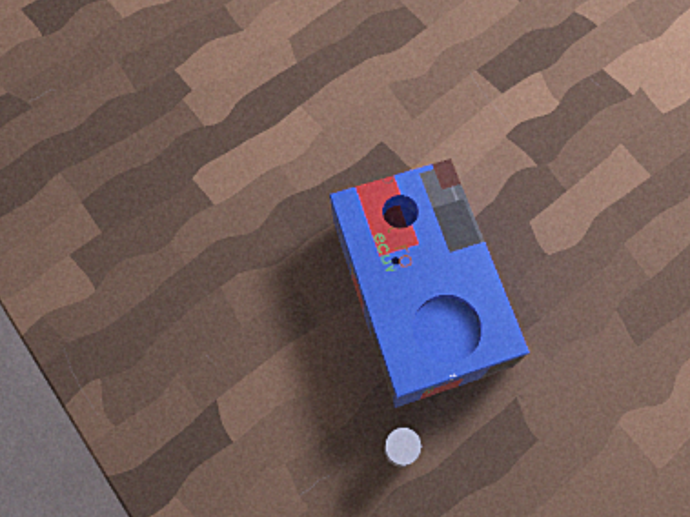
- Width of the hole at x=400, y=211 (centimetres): 2cm
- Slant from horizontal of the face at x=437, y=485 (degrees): 0 degrees
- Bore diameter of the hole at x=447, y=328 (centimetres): 3cm
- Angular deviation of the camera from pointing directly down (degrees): 19 degrees
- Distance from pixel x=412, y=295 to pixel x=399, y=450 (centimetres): 7cm
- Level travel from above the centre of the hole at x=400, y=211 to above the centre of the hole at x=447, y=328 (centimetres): 6cm
